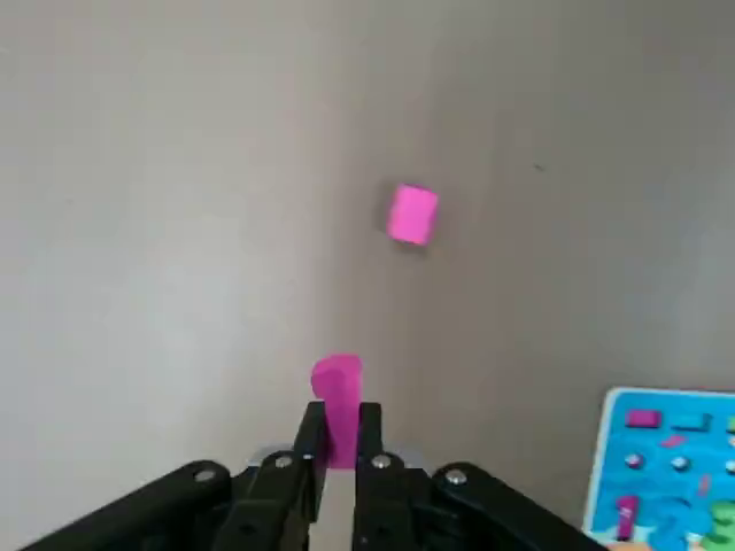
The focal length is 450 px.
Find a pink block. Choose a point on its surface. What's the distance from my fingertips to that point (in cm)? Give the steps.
Where the fingertips would meet: at (346, 426), depth ≈ 15.6 cm
Pink block: at (415, 203), depth ≈ 26.9 cm
Forward = object depth − fingertip depth = 26.9 − 15.6 = 11.3 cm
Right of the fingertips ≈ 3.6 cm
Down from the fingertips ≈ -9.8 cm
Total distance = √(forward² + right² + down²) = √(11.3² + 3.6² + (-9.8)²) = 15.4 cm
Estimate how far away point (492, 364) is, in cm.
30.2
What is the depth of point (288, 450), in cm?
11.4
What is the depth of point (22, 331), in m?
0.301
